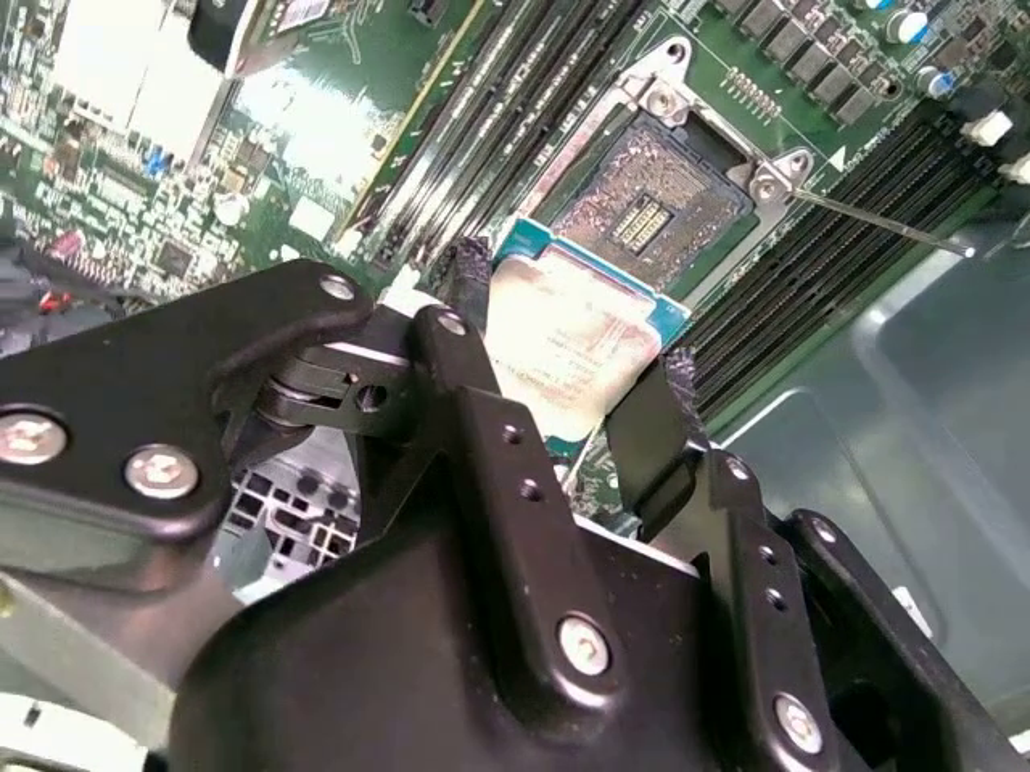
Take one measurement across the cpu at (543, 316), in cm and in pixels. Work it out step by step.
Actual span ~ 4.1 cm
Edges: (494, 274), (627, 388)
Apparent span = sqrt((627 - 494)**2 + (388 - 274)**2) = 175 px
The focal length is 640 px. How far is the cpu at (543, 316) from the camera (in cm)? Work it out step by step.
Depth = focal length * actual span / apparent span = 640 * 4.1 / 175 = 15.0 cm
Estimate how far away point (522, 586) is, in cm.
6.4
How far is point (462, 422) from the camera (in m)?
0.09
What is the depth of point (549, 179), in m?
0.21
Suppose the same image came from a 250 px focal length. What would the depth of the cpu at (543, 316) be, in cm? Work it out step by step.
Depth = focal length * actual span / apparent span = 250 * 4.1 / 175 = 5.9 cm
